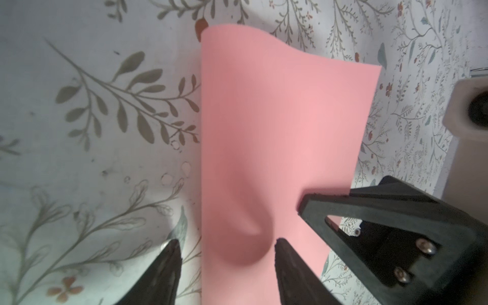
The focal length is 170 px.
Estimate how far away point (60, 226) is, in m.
0.075
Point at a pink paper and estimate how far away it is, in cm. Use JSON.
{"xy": [287, 101], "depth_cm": 9.6}
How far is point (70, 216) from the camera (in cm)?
7.6
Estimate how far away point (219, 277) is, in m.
0.117
